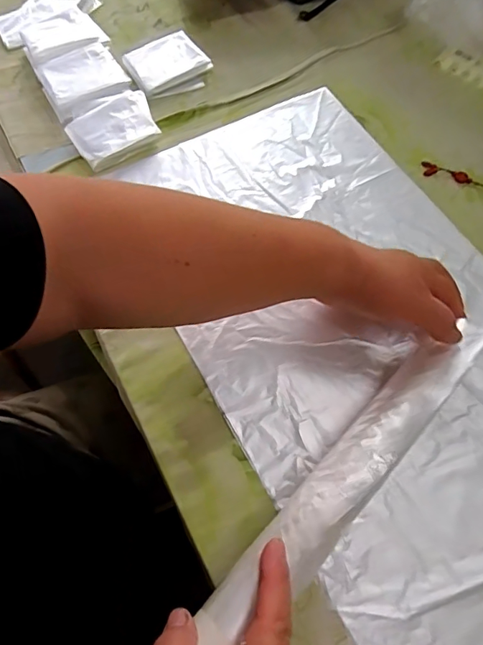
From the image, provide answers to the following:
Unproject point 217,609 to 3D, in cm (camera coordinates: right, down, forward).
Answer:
(-1.7, 18.1, 29.9)

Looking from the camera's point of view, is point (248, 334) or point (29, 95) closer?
point (248, 334)

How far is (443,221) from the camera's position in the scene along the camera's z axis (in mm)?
500

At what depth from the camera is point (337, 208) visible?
0.51 m

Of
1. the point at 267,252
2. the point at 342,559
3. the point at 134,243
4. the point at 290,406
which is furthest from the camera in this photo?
the point at 290,406

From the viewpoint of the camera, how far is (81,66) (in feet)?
1.76

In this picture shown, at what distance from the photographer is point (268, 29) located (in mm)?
625

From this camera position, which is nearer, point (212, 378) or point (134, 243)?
point (134, 243)

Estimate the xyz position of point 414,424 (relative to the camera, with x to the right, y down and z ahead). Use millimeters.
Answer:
(126, 75, 365)

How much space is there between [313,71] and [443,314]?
0.38 meters

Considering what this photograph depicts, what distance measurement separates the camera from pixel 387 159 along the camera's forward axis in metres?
0.53

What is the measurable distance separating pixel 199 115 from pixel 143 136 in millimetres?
81

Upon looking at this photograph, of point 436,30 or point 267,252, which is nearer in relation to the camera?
point 267,252

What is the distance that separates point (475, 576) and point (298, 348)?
21.4cm

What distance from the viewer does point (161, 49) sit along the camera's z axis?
0.56 metres

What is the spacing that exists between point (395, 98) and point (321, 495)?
48.7 centimetres

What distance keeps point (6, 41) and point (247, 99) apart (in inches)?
12.91

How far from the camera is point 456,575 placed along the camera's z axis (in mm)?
366

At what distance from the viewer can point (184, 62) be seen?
0.56 metres

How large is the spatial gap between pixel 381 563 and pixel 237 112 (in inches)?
18.93

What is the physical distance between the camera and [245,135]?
538 mm

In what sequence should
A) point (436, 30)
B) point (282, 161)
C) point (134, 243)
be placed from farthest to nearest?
1. point (436, 30)
2. point (282, 161)
3. point (134, 243)

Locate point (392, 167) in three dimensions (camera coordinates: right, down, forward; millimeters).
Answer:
(162, -172, 530)
